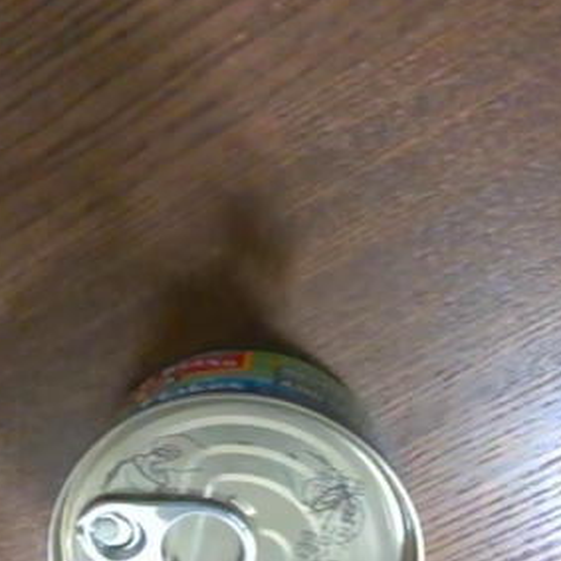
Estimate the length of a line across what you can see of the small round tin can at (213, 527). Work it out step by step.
Actual size ≈ 7.5 cm
Endpoints: (52, 527), (419, 527)
Size in pixels = 419 − 52 = 367 px
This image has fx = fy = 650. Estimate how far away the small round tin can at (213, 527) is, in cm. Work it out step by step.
Distance from the camera = focal length × actual size ÷ size in pixels = 650 × 7.5 ÷ 367 = 13.3 cm
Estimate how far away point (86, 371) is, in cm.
15.5
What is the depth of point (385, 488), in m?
0.128
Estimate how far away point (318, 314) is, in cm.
15.1
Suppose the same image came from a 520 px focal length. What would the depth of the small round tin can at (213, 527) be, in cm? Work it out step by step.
Distance from the camera = focal length × actual size ÷ size in pixels = 520 × 7.5 ÷ 367 = 10.6 cm
